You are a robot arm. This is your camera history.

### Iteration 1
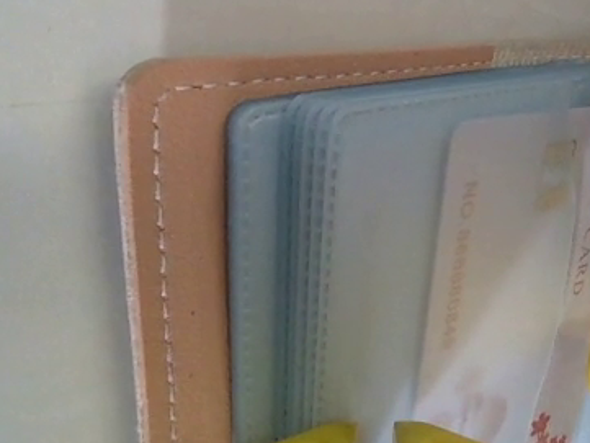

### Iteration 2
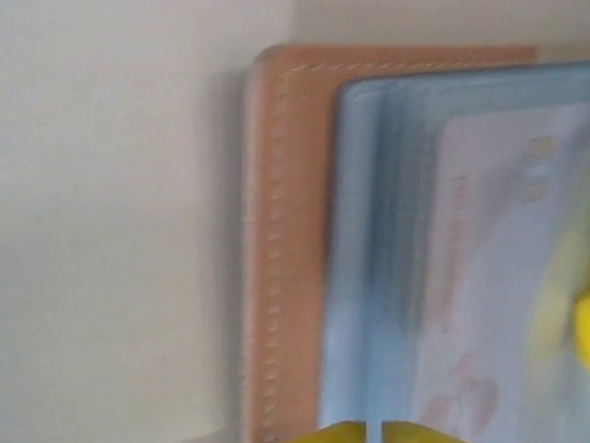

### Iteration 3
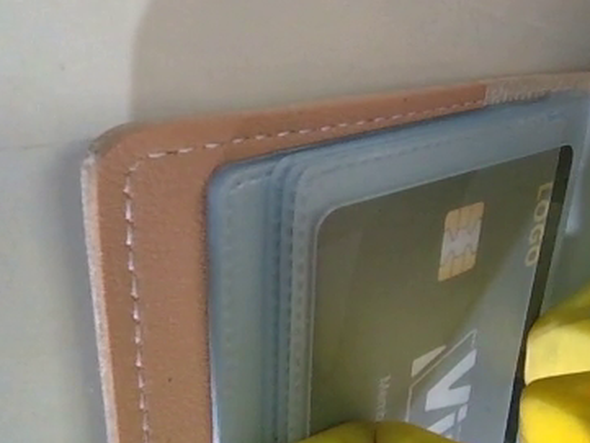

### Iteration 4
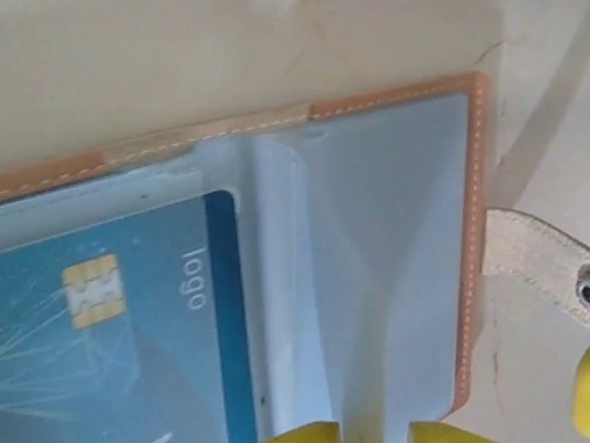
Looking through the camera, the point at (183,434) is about 124 millimetres away.
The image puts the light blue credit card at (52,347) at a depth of 104 millimetres.
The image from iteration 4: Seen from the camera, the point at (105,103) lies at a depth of 107 millimetres.
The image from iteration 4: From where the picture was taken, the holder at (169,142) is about 116 millimetres away.
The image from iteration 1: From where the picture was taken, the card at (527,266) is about 105 millimetres away.
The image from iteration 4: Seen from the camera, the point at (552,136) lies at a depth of 199 millimetres.
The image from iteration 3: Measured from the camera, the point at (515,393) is 121 millimetres away.
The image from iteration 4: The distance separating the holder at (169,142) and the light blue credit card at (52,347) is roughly 39 millimetres.
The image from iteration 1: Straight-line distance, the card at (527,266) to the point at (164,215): 63 millimetres.
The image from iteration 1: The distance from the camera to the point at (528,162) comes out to 96 millimetres.
